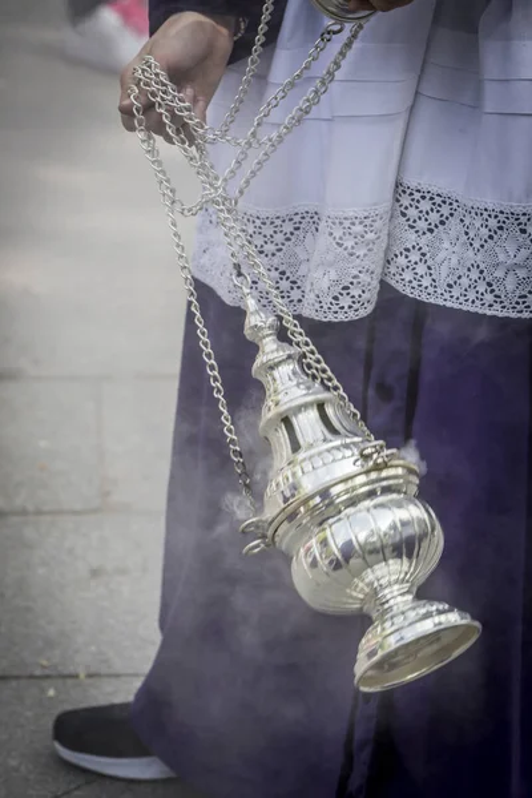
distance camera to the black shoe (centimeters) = 128.1
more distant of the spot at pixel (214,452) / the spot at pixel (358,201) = spot at pixel (214,452)
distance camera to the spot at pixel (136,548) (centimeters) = 162.8
